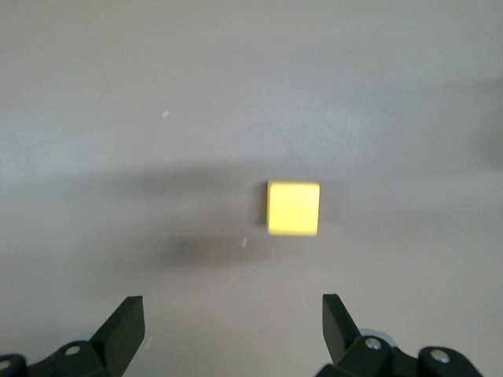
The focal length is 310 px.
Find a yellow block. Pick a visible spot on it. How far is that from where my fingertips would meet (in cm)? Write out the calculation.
Where the fingertips would meet: at (233, 300), depth ≈ 16.4 cm
Yellow block: at (292, 200), depth ≈ 30.3 cm
Forward = object depth - fingertip depth = 30.3 - 16.4 = 13.9 cm
Right of the fingertips ≈ 5.0 cm
Down from the fingertips ≈ -4.9 cm
Total distance = √(forward² + right² + down²) = √(13.9² + 5.0² + (-4.9)²) = 15.6 cm
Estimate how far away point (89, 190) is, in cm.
35.2
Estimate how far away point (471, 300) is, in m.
0.361
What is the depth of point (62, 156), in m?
0.347
